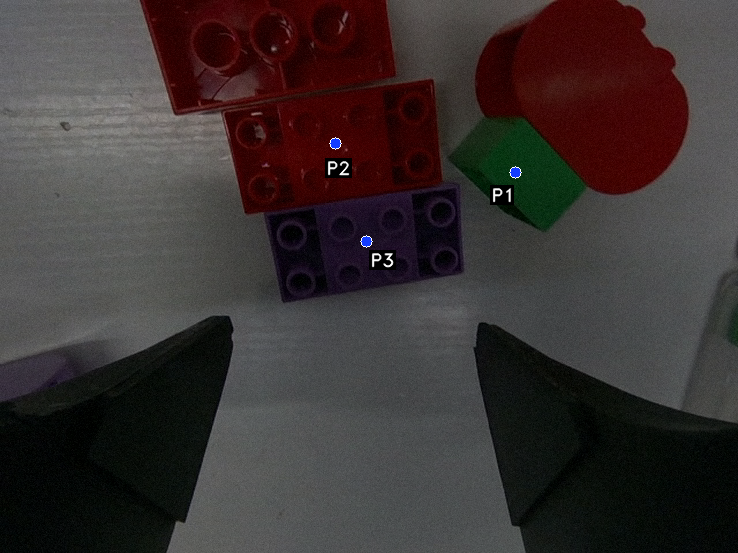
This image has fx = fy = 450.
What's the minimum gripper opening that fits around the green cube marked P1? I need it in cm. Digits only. 4.1
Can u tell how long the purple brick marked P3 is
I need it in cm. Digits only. 6.2
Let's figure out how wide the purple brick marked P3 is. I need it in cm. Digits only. 3.0
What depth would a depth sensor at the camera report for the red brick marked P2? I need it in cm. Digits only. 13.7
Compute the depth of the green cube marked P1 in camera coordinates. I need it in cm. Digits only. 13.4
